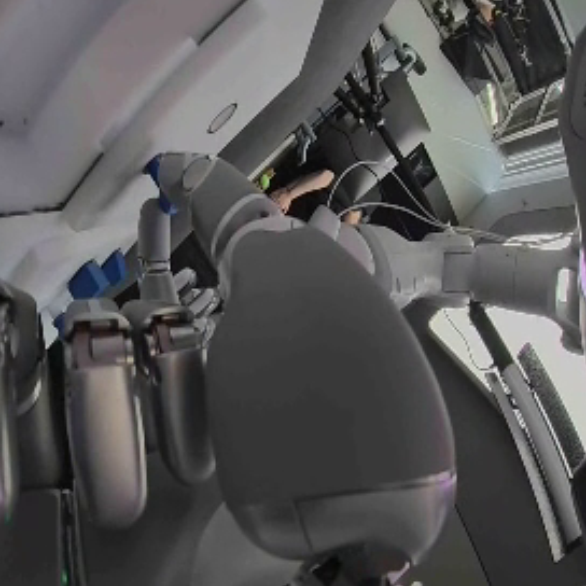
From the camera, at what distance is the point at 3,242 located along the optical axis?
0.207ft

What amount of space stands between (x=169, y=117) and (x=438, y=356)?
2540 mm

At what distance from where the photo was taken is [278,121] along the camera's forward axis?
0.38 meters

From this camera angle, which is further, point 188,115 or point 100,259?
point 100,259

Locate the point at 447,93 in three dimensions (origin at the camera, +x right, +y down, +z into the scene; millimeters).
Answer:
(1723, -1619, 2645)

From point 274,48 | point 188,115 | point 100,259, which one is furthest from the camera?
point 100,259

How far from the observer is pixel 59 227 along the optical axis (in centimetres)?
9.4

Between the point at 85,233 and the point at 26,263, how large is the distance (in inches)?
1.33

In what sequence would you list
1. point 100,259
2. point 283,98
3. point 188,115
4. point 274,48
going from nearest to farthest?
point 188,115, point 274,48, point 100,259, point 283,98

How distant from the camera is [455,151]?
2.86m

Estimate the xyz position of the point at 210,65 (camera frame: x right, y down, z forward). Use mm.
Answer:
(-28, -69, 92)

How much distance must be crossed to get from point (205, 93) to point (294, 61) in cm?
11.4

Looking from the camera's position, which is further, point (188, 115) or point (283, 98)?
point (283, 98)

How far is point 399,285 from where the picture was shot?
409mm

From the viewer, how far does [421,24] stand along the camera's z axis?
2403mm

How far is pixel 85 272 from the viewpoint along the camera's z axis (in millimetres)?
140

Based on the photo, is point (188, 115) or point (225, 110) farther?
point (225, 110)

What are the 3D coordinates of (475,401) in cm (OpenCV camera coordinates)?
(128.9, 60.1, 182.3)

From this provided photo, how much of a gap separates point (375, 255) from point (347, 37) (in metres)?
0.22

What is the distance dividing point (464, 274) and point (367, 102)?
0.49m

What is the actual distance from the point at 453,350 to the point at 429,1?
267.8 centimetres

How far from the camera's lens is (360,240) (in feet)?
1.19

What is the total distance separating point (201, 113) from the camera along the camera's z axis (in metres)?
0.12
